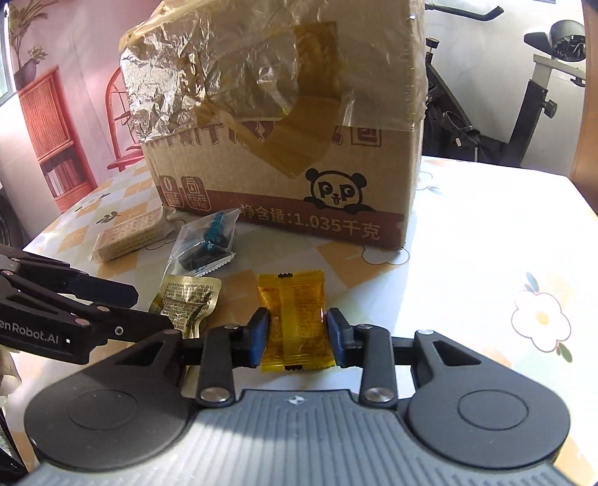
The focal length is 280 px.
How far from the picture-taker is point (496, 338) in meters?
0.137

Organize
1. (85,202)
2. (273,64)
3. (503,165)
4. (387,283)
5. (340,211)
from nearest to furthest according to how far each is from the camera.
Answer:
(273,64) → (387,283) → (340,211) → (85,202) → (503,165)

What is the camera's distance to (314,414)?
0.051 metres

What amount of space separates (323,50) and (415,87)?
6.0 cm

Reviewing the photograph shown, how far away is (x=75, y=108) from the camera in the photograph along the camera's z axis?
620 mm

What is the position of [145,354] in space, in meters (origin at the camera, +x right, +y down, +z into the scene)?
(-0.048, 0.034, 0.075)

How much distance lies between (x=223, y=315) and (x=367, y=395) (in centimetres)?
15.0

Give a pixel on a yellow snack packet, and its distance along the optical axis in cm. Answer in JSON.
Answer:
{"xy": [295, 318], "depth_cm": 13.2}

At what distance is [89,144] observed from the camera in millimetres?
713

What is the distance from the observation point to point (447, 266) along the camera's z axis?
194 millimetres

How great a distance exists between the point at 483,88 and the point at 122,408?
1375mm

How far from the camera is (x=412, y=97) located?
0.461 ft

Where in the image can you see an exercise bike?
(529, 116)

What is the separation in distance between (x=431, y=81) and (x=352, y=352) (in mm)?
1136

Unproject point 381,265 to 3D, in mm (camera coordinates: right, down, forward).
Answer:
(65, 15, 207)

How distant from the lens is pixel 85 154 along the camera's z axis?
722mm

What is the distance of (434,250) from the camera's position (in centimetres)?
21.0

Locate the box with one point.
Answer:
(299, 131)

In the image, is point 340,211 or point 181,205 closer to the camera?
point 340,211

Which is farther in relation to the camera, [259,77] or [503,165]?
[503,165]
